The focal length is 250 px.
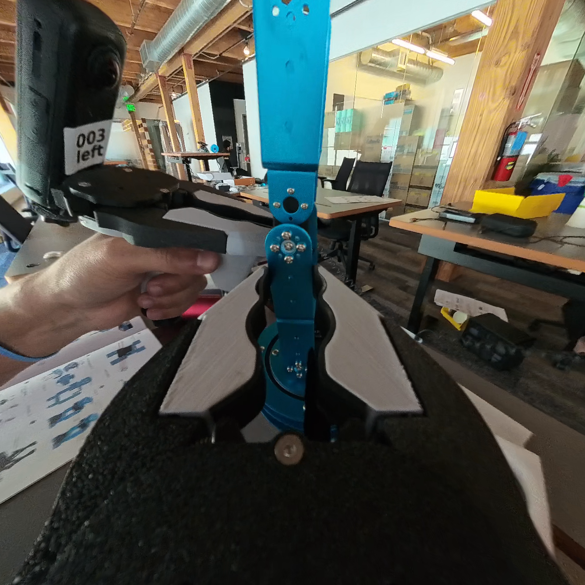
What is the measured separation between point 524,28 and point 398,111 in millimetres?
2469

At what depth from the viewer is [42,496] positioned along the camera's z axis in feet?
0.922

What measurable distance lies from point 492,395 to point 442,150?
403.5cm

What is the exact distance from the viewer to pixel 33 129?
0.128m

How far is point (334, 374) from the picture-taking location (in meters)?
0.072

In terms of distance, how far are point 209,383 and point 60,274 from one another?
162 millimetres

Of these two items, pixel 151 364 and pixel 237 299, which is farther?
pixel 237 299

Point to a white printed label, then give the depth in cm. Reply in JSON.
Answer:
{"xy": [84, 148], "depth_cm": 15.0}

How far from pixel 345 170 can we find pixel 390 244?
142.4cm

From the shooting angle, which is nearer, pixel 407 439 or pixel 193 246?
pixel 407 439

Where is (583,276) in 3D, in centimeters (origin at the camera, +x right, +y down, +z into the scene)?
(95.6, -5.2, 80.7)

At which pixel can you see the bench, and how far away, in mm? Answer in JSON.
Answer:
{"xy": [19, 531], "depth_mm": 254}

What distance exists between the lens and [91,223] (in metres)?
0.146

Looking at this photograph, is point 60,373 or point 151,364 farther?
point 60,373

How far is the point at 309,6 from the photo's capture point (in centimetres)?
8.3

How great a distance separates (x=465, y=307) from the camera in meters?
1.735

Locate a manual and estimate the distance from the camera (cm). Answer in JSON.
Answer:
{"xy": [57, 398], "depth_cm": 38.7}

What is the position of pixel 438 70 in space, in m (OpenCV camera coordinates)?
(1.949, -2.960, 3.268)

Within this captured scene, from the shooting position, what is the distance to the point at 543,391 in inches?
50.05

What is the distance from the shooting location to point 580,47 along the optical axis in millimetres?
2350
